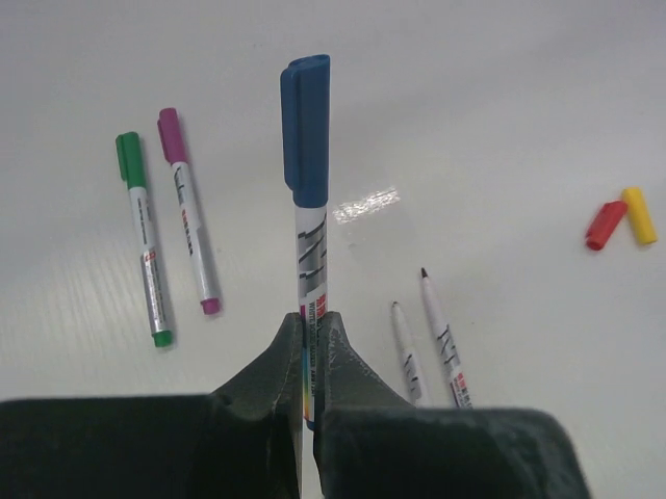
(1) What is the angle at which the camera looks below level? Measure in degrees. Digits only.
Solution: 71
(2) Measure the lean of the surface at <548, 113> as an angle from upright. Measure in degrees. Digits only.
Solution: 90
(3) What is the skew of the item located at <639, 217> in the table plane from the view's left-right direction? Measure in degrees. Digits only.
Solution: 83
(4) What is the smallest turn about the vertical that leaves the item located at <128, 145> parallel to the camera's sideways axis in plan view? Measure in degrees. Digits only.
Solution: 74
